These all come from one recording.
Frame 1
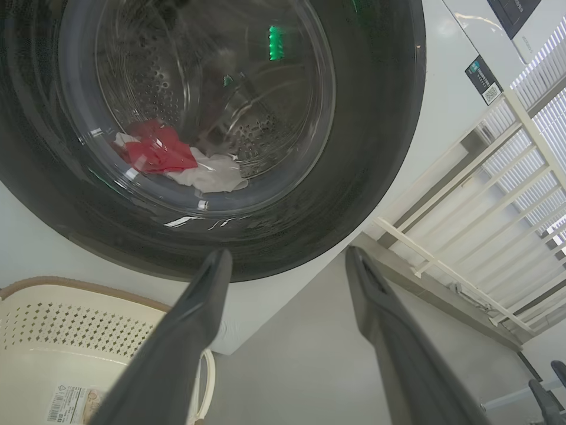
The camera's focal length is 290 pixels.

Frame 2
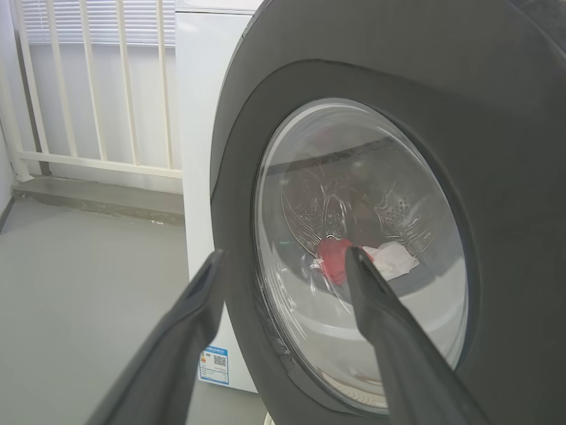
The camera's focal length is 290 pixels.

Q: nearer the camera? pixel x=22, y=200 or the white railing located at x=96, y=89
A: white railing located at x=96, y=89
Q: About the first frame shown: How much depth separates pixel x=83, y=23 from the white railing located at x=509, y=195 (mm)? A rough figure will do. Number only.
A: 1291
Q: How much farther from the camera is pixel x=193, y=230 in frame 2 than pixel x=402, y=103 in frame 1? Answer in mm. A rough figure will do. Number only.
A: 181
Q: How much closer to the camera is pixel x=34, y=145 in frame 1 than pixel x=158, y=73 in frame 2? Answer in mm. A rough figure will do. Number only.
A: 1045
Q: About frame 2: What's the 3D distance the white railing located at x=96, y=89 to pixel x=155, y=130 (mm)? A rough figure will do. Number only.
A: 338
